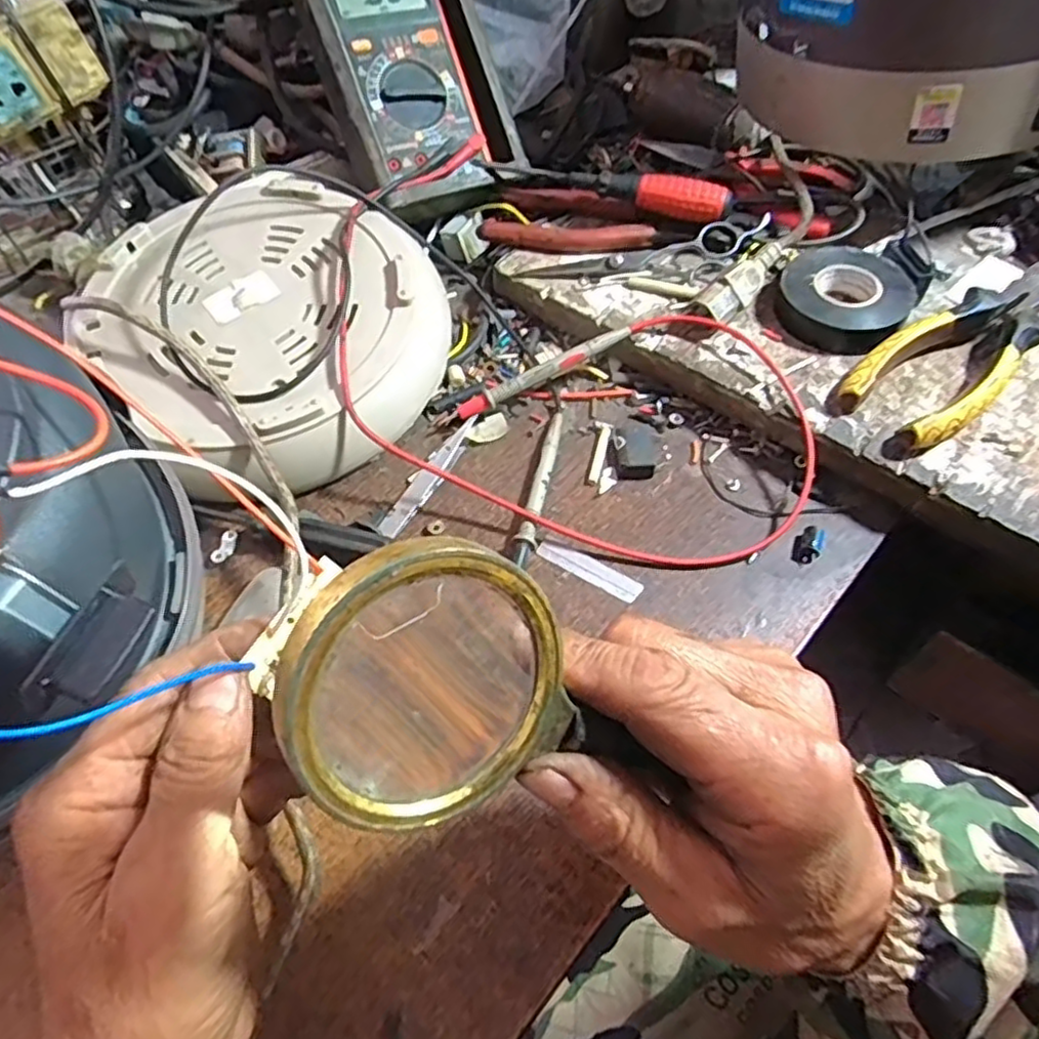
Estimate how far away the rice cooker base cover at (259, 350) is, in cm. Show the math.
Edges: (143, 224), (399, 441)
Actual size ~ 20.0 cm
Size in pixels = sqrt((399 - 143)**2 + (441 - 224)**2) = 336 px
Focal length ~ 700 px
Depth = focal length * actual size / size in pixels = 700 * 20.0 / 336 = 41.7 cm
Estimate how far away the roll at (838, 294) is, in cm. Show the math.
Edges: (773, 300), (919, 300)
Actual size ~ 8.7 cm
Size in pixels = 919 - 773 = 146 px
Depth = focal length * actual size / size in pixels = 700 * 8.7 / 146 = 41.7 cm
